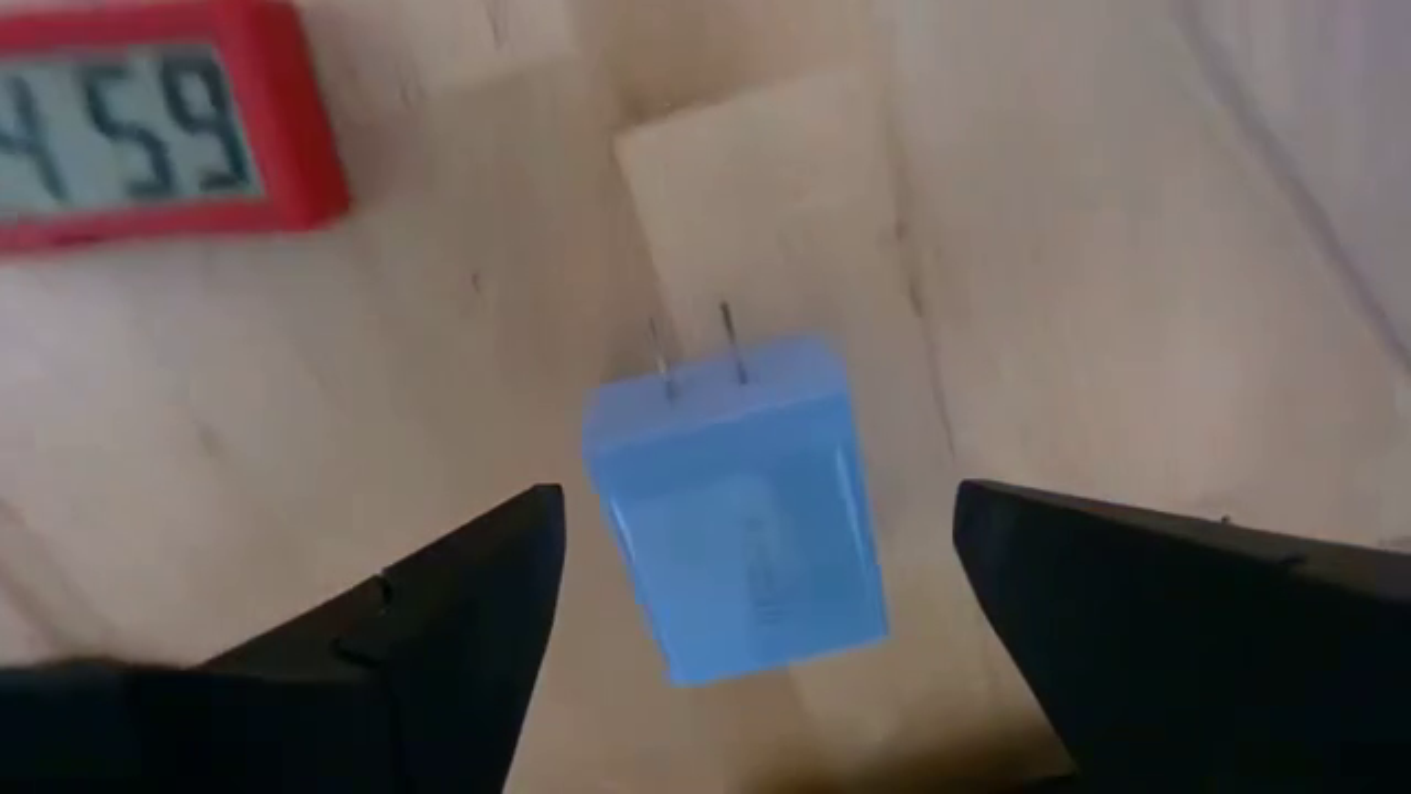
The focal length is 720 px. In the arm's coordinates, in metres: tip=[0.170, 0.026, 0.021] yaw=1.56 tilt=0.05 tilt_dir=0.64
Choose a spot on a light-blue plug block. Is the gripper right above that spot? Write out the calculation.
Light-blue plug block: pixel (739, 512)
Going straight down, the gripper lands at: (771, 509)
Gap right in the image: about -0.005 m
Gap up in the image: about 0.000 m
Image right, in the arm's axes = (cos(yaw), sin(yaw)) = (cos(1.56), sin(1.56)) = (0.011, 1.000)
Image up, in the arm's axes = (-sin(yaw), cos(yaw)) = (-1.000, 0.011)
Move = gap right * image right + gap up * image up = -0.005 * (0.011, 1.000) + 0.000 * (-1.000, 0.011) = (0.000, -0.005) m
New position = tip + move = (0.170, 0.026) + (0.000, -0.005) = (0.170, 0.021) m
Distance to move = sqrt(0.000^2 + (-0.005)^2) = 0.005 m
Lined up (within 0.02 m)? 0.005 < 0.02, so yes
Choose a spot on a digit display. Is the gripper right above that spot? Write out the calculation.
Digit display: pixel (135, 122)
Going straight down, the gripper lands at: (771, 509)
Gap right in the image: about -0.095 m
Gap up in the image: about 0.055 m
Image right, in the arm's axes = (cos(yaw), sin(yaw)) = (cos(1.56), sin(1.56)) = (0.011, 1.000)
Image up, in the arm's axes = (-sin(yaw), cos(yaw)) = (-1.000, 0.011)
Move = gap right * image right + gap up * image up = -0.095 * (0.011, 1.000) + 0.055 * (-1.000, 0.011) = (-0.056, -0.094) m
New position = tip + move = (0.170, 0.026) + (-0.056, -0.094) = (0.114, -0.068) m
Distance to move = sqrt((-0.056)^2 + (-0.094)^2) = 0.109 m
Lined up (within 0.02 m)? 0.109 >= 0.02, so no
